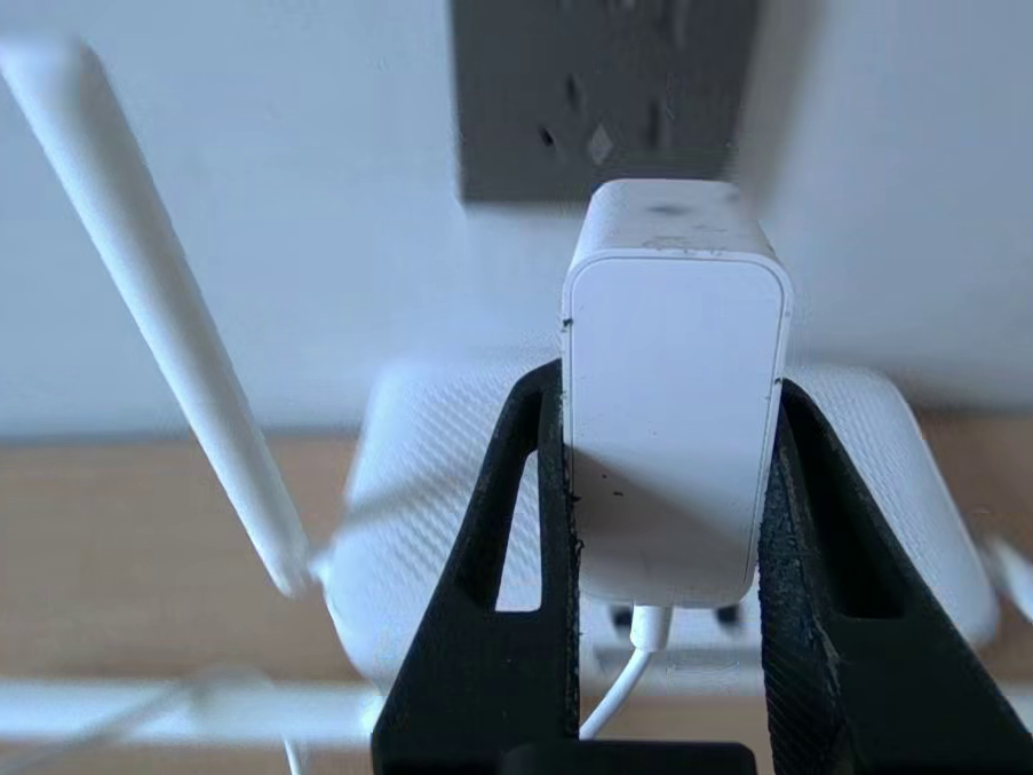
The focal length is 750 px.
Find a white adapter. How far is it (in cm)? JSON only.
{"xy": [672, 425], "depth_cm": 10.4}
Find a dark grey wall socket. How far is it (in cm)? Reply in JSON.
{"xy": [605, 97], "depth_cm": 21.8}
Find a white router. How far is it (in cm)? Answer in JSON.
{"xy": [890, 458], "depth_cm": 27.5}
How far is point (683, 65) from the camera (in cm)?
21.6
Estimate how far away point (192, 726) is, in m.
0.238
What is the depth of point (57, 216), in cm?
23.5
